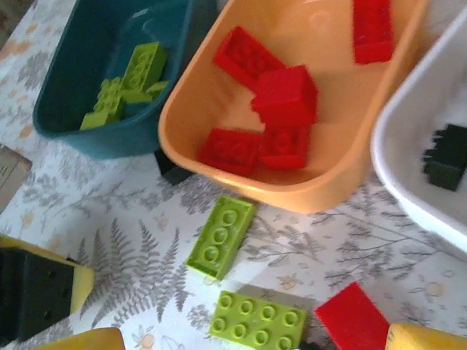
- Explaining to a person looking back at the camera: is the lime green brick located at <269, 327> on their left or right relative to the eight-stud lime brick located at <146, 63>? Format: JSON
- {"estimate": "left"}
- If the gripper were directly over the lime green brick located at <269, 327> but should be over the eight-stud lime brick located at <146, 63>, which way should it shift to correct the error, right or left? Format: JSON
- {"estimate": "left"}
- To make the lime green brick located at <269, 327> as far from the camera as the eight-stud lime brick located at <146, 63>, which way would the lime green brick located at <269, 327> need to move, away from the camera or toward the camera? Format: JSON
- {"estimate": "away from the camera"}
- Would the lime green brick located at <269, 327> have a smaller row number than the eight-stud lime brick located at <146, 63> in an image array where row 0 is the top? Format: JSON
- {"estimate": "no"}
